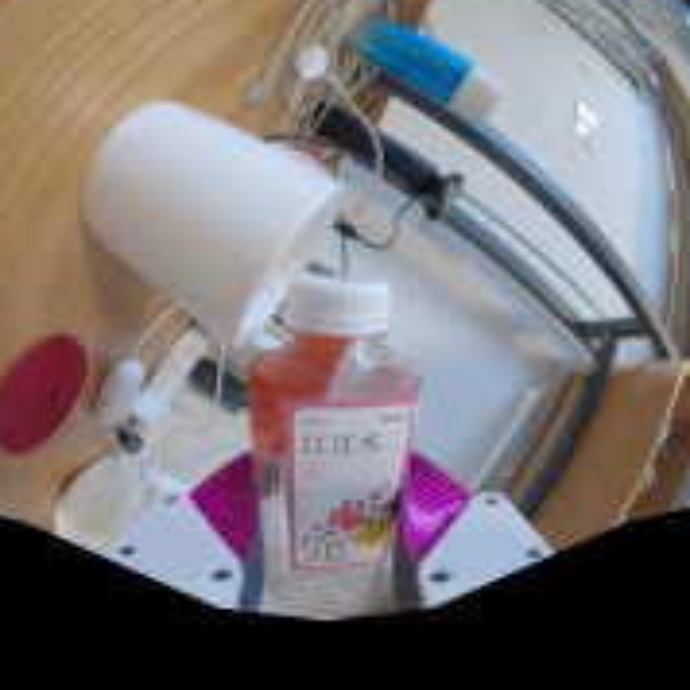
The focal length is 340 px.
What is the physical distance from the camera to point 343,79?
0.24 metres

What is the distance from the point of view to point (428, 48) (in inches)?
6.46

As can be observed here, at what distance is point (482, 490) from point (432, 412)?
183 mm

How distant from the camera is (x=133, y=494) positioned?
0.853ft

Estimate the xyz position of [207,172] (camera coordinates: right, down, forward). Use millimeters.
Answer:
(-42, -53, 89)

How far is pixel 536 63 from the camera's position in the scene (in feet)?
1.65

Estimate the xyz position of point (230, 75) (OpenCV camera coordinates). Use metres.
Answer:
(-0.056, -0.134, 0.122)

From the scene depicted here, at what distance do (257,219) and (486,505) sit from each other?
0.12m

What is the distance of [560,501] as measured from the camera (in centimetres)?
34.5

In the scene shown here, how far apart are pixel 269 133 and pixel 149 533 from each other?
0.25 m

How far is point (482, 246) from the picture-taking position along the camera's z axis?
43.1 centimetres

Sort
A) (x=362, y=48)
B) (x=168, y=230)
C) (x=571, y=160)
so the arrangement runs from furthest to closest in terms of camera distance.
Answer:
(x=571, y=160) > (x=362, y=48) > (x=168, y=230)

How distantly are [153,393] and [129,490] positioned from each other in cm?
10.6

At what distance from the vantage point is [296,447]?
0.325 feet

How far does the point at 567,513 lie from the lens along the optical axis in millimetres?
320

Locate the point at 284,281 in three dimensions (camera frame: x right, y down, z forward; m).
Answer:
(-0.029, -0.031, 0.161)

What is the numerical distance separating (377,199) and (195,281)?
404 millimetres

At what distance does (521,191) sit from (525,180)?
28.0 cm

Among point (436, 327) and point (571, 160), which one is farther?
point (571, 160)

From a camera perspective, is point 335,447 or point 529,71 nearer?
point 335,447

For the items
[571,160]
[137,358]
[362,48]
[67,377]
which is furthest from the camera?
[571,160]

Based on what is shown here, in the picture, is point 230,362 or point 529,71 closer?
point 230,362

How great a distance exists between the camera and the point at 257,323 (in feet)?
0.49
